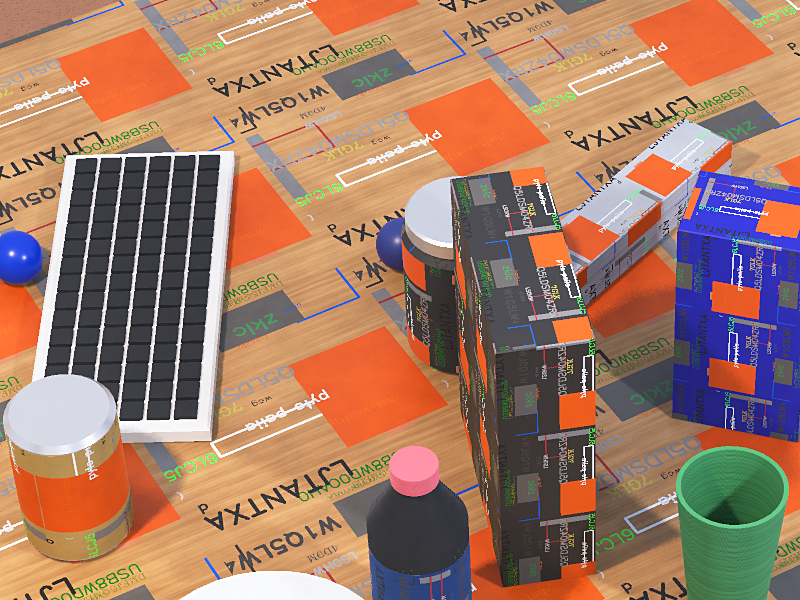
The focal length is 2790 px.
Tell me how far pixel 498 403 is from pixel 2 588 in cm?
37.5

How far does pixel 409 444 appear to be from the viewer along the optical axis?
1.932m

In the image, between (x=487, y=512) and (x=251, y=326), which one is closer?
(x=487, y=512)

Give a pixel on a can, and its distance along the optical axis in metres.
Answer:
(69, 466), 1.801 metres

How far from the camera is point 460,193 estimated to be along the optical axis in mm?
1794

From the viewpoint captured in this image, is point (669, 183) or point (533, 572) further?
point (669, 183)

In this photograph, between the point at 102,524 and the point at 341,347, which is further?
the point at 341,347

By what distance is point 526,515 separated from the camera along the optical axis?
1788 mm

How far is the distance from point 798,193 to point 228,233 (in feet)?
1.543

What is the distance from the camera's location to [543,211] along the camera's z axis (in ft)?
5.833

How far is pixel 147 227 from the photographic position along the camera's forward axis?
208.6cm

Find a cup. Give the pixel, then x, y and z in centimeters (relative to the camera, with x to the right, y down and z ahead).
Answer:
[739, 503], at (21.7, 13.0, 178.3)

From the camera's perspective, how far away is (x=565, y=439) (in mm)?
1746

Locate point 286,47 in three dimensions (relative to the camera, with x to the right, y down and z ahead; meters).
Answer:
(-0.092, -0.205, 2.265)

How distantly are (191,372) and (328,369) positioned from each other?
98mm

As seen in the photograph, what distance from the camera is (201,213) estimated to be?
6.872 ft

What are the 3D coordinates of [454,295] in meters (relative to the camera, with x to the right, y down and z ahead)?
(0.038, -0.003, 1.922)

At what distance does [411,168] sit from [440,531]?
0.506m

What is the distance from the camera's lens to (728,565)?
173.7 centimetres
